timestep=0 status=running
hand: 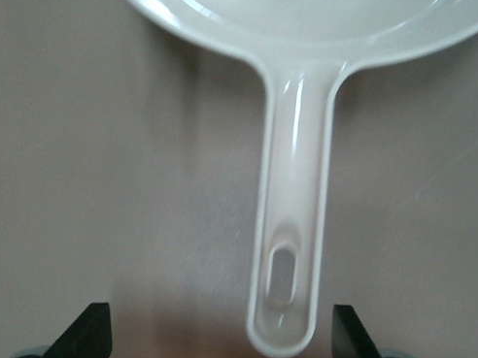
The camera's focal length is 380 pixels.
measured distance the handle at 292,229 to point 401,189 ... 4 inches
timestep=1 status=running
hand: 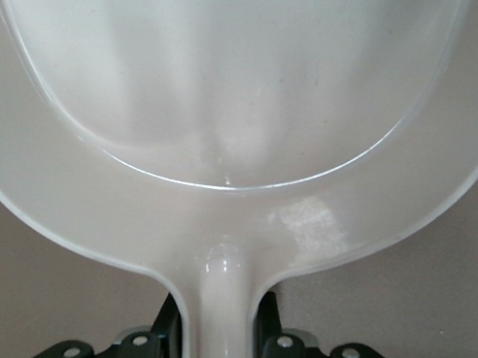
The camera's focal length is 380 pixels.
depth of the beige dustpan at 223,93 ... 7 inches
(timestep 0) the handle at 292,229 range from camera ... 7 inches
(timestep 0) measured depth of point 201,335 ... 11 inches
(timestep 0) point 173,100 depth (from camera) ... 9 inches
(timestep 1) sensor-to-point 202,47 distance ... 7 inches
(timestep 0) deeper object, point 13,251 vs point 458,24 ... Point 13,251
